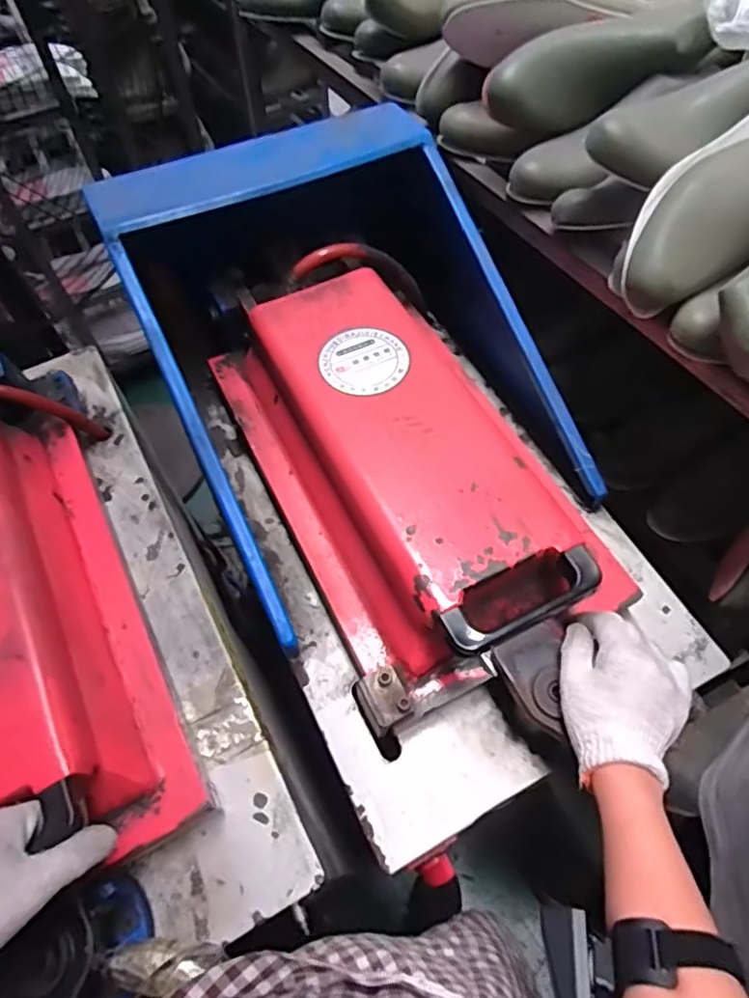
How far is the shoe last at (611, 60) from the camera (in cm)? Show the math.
Edges: (488, 114), (704, 5)
Real span ≈ 26.0 cm
Apparent span = √((704 − 488)² + (114 − 5)²) = 242 px
Focal length ≈ 600 px
Distance from the camera = focal length × real span / apparent span = 600 × 26.0 / 242 = 64.5 cm
